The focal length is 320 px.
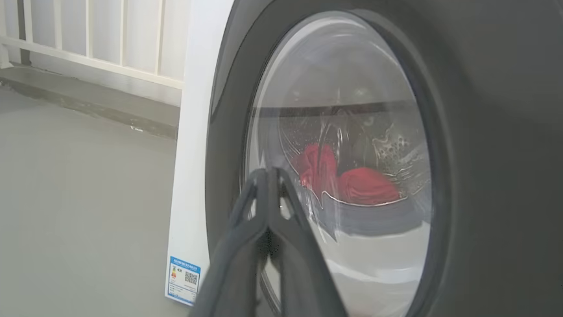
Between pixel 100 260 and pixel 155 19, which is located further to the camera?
pixel 155 19

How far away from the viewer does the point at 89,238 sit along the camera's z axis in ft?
2.607

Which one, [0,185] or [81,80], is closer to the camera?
[0,185]

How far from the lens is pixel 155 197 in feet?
3.187

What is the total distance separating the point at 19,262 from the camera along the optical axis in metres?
0.690

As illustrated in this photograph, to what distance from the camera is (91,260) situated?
73.8 centimetres

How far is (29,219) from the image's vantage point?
80.0cm

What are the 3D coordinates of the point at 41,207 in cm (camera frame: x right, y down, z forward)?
(-66.2, 13.6, 84.8)

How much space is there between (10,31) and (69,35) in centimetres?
32.3

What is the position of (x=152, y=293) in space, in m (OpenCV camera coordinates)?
(-0.280, 0.294, 0.702)

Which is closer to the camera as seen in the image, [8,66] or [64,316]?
[64,316]

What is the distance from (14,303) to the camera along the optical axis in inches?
23.92

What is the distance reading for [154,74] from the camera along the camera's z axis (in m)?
1.166

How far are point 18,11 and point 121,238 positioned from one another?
116.3 centimetres

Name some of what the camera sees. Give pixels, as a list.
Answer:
- door glass (352, 185)

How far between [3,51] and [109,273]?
125.2 centimetres

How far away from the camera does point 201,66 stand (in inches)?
18.12
